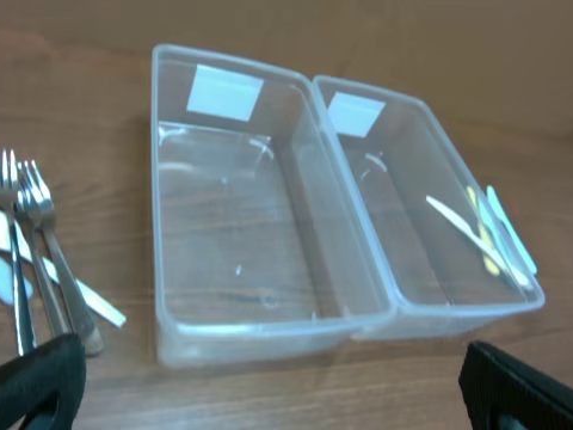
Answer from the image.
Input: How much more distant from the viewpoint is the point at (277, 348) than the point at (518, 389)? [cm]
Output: about 24.0 centimeters
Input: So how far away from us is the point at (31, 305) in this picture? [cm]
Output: about 29.8 centimeters
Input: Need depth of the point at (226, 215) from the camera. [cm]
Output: about 42.8 centimeters
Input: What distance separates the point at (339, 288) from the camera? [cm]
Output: about 37.9 centimeters
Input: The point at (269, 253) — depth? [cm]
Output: about 41.9 centimeters
